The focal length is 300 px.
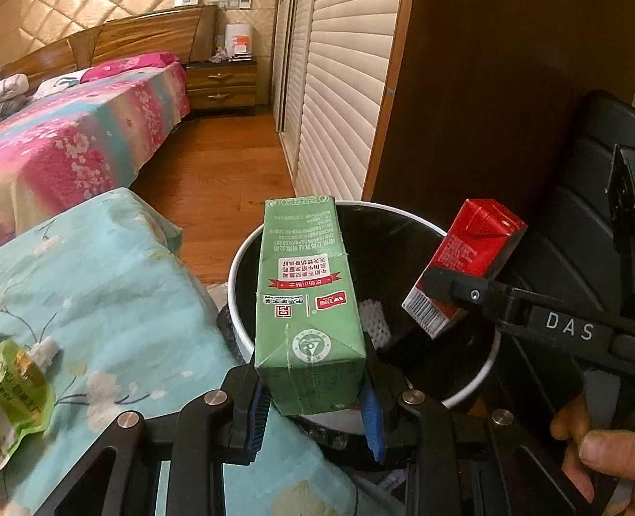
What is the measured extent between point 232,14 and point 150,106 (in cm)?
109.5

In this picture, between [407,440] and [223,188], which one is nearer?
[407,440]

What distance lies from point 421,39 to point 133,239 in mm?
344

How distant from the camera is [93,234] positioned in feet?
0.830

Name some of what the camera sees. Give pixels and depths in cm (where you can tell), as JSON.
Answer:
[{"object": "wooden wardrobe", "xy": [480, 79]}, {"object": "pink floral bed", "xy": [33, 167]}, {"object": "green milk carton", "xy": [308, 301], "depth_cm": 9.4}, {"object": "black trash bin", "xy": [474, 383]}, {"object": "teal floral cloth", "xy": [125, 283], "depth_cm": 22.0}]

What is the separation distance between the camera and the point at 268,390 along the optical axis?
9.0 cm

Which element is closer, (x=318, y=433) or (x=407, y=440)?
(x=407, y=440)

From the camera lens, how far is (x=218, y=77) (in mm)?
1599

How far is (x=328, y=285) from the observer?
0.099 metres

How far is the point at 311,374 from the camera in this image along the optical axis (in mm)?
84

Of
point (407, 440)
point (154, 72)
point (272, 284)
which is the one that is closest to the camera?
point (407, 440)

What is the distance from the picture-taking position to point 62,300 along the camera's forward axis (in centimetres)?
19.8

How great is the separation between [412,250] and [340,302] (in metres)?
0.193

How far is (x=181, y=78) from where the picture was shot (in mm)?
1469

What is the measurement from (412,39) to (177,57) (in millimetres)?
1921

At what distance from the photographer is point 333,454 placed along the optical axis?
0.471 feet

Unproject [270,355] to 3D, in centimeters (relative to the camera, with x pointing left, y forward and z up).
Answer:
(1.3, 8.2, -2.7)

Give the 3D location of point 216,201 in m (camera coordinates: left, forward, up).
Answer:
(0.390, 1.126, 0.222)
